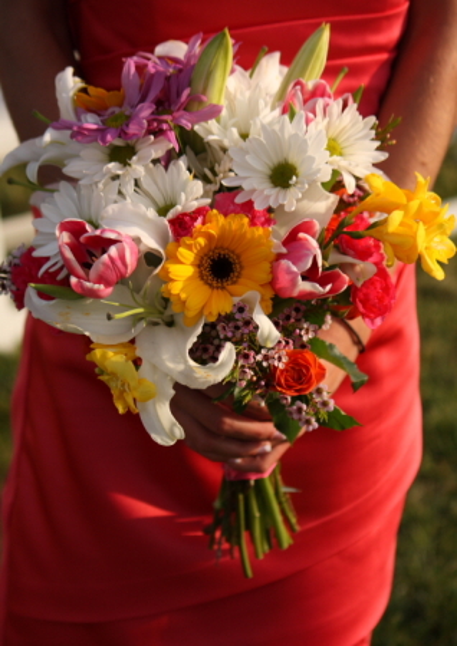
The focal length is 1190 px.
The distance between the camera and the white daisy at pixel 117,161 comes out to 0.866m.
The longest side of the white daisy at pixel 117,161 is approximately 0.078m.
